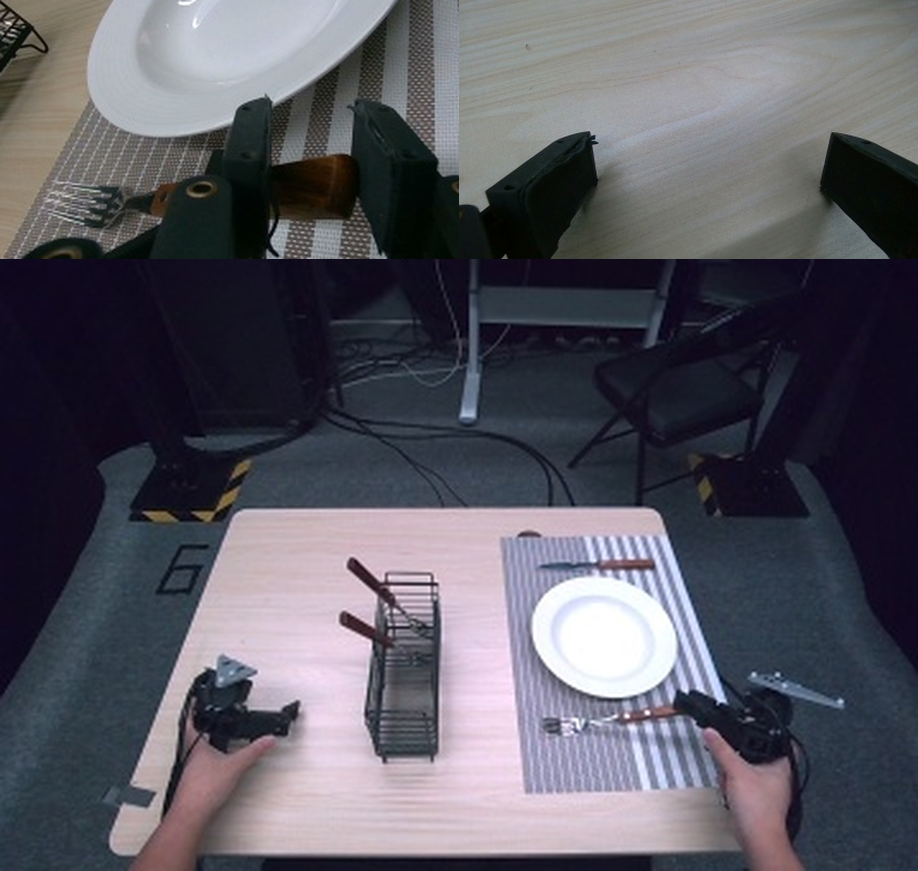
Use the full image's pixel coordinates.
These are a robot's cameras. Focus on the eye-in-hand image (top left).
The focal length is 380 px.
[INFO] range the spot at <332, 55> to the white plate @ <260, 9> (inches): 4.1
[INFO] dist the spot at <356, 181> to the spot at <373, 59> (inches): 4.1
[INFO] camera range to the white plate @ <260, 9> (inches): 9.3
[INFO] the spot at <258, 28> z-depth (inches): 8.9
[INFO] sensor-to-spot at <356, 181> distance (inches): 3.5
[INFO] the spot at <373, 59> z-depth (inches): 6.9
[INFO] farther from camera (the spot at <19, 126> vs the spot at <332, 55>): spot at <19, 126>
[INFO] the spot at <198, 33> depth (inches): 10.1
